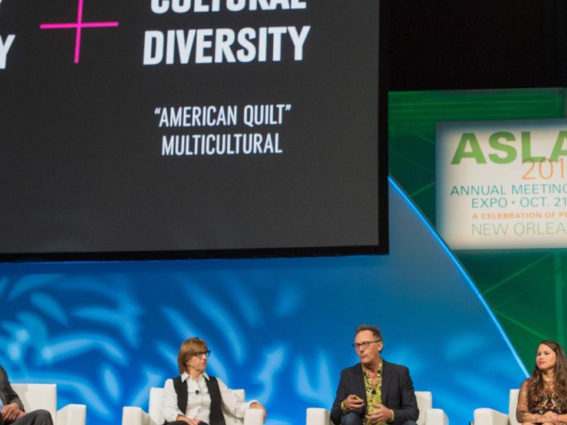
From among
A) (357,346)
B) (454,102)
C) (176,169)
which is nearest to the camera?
(357,346)

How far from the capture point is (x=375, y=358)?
4.92 metres

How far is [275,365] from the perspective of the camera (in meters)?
6.05

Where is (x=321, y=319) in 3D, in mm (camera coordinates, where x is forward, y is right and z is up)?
(6073, 207, -586)

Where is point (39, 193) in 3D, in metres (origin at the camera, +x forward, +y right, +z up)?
(5.92, -1.27, 0.10)

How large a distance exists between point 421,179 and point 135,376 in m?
2.19

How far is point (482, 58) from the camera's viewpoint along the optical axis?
710 centimetres

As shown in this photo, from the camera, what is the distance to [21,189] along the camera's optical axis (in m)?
5.94

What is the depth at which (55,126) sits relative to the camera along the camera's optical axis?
19.7 ft

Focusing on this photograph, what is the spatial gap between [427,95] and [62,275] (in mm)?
2528

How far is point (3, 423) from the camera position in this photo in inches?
189

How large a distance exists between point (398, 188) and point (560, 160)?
0.99m

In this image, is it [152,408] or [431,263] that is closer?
[152,408]

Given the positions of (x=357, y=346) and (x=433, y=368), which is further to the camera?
(x=433, y=368)

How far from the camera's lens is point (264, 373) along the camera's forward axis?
604cm

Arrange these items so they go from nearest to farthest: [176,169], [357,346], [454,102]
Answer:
[357,346] < [176,169] < [454,102]

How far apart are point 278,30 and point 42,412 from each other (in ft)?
7.84

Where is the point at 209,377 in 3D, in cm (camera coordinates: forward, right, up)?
(501, -33, -74)

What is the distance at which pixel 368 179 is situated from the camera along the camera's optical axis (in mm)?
5679

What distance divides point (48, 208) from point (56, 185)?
0.42 feet

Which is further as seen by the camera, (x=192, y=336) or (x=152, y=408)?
(x=192, y=336)

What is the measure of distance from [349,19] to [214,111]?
2.85 ft

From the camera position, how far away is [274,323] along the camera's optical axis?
20.0 feet
